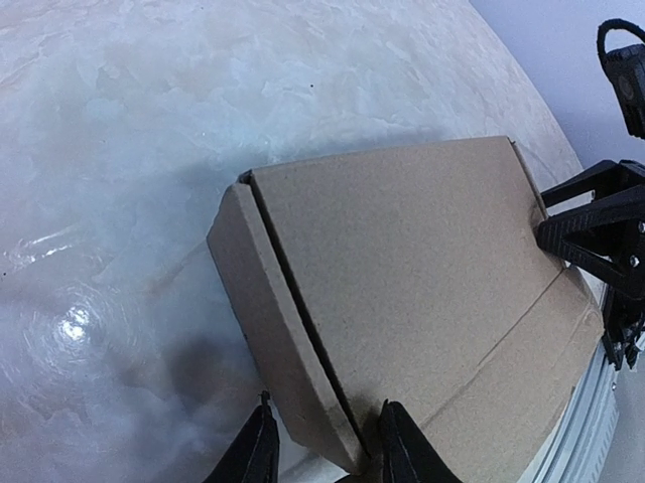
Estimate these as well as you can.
**Question:** Now determine: the surface at (160, 133) or the surface at (145, 322), which is farther from the camera? Tell me briefly.
**Answer:** The surface at (160, 133), by depth.

**Question:** Can you tell me whether the surface at (400, 375) or the surface at (122, 73) is closer to the camera? Tell me briefly.
**Answer:** The surface at (400, 375) is closer.

**Question:** the camera and the surface at (113, 38) more than 7 centimeters apart? Reply YES or NO.
**Answer:** YES

